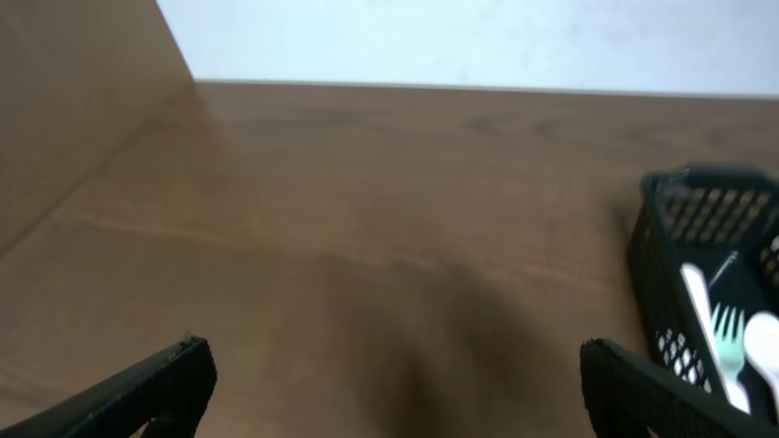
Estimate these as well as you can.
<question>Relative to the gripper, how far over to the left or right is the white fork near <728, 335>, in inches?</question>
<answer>right 10.6in</answer>
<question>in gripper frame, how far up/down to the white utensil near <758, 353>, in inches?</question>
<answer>down 6.0in</answer>
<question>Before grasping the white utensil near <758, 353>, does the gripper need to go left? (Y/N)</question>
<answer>N</answer>
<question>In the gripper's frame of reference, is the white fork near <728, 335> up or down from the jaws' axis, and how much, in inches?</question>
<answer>down 5.9in</answer>
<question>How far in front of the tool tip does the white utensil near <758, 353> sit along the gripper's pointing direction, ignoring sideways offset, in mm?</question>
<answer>155mm</answer>
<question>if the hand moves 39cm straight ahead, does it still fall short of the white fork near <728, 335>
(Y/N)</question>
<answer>N</answer>
